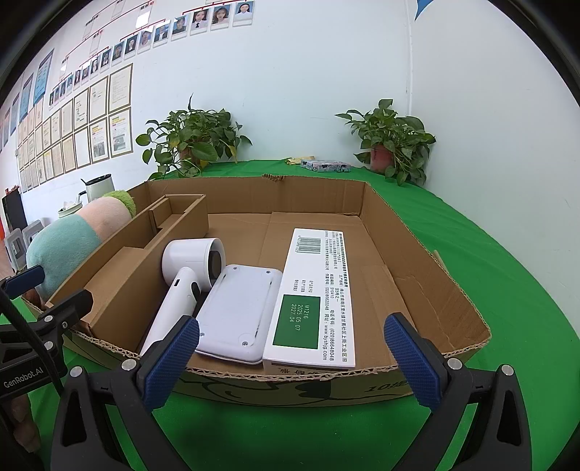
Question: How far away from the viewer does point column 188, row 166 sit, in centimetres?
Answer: 82.0 centimetres

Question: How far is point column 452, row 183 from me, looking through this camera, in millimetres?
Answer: 627 millimetres

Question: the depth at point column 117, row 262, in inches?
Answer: 7.5 inches

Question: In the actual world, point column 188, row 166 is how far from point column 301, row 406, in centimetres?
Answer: 94.1 centimetres

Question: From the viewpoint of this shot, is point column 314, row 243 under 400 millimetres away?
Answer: Yes

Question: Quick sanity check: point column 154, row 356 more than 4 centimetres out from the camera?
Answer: Yes

